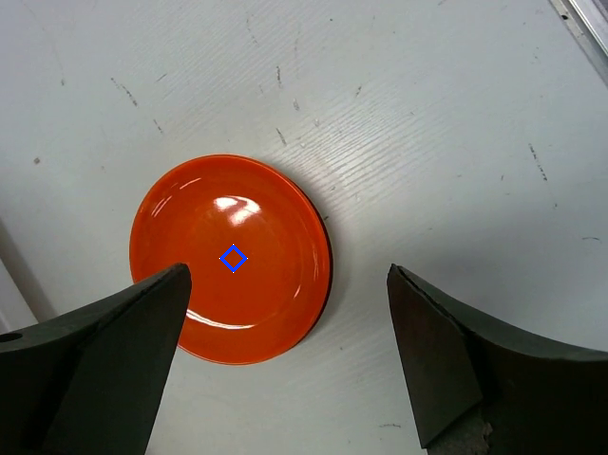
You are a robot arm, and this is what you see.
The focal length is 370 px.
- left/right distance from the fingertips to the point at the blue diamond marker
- 1.9 inches to the left
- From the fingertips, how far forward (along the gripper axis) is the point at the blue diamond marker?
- Approx. 3.1 inches
